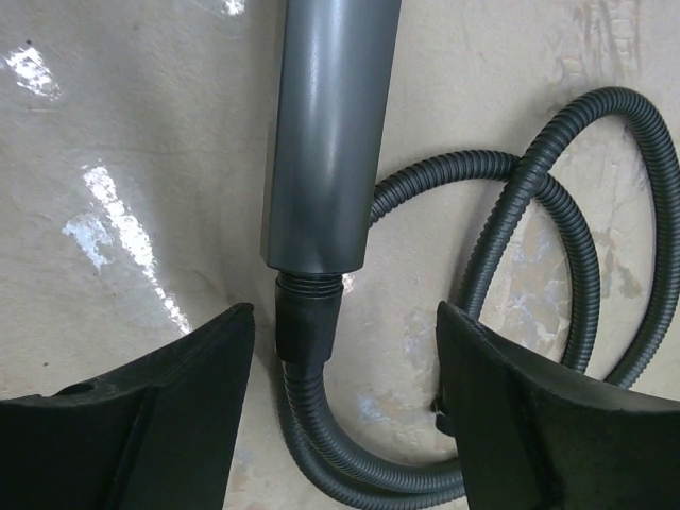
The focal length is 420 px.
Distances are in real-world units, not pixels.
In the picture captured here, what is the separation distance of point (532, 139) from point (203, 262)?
170mm

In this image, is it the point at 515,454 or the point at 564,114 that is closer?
the point at 515,454

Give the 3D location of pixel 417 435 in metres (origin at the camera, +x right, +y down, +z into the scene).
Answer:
(0.041, 0.105, 0.251)

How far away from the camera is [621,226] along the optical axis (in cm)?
25.0

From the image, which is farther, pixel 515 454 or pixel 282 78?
pixel 282 78

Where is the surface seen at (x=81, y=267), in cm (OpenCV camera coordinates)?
(-10.4, 0.2, 16.2)

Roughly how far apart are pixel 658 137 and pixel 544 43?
0.09 meters

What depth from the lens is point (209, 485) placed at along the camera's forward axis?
0.10 m

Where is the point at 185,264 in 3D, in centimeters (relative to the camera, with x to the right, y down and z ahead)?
(-6.8, 0.1, 17.4)

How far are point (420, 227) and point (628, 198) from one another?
13.8 centimetres

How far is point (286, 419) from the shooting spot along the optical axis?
0.20 meters

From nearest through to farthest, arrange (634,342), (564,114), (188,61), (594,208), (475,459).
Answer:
(475,459) → (188,61) → (564,114) → (594,208) → (634,342)

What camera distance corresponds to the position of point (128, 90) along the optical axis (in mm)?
148

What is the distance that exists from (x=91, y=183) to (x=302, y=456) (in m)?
0.16

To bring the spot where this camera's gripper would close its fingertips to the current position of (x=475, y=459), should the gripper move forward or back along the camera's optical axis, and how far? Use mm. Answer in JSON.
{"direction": "back", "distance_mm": 51}

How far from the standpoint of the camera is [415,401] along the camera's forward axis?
242 mm

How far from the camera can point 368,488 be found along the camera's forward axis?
0.24m

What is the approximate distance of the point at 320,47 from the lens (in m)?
0.12

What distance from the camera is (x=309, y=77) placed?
119 millimetres

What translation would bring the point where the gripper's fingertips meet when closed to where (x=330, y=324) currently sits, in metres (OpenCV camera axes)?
(-0.005, 0.006, 0.006)

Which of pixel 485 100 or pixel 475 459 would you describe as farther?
pixel 485 100

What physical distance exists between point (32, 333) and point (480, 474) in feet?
0.56

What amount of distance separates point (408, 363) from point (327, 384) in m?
0.05

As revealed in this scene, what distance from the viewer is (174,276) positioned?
0.573ft

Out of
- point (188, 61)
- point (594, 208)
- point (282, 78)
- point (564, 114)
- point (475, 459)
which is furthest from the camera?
point (594, 208)

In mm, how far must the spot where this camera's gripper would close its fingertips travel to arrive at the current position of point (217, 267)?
64

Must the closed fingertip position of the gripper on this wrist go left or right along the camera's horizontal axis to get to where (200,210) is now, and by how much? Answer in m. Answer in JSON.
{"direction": "left", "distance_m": 0.059}
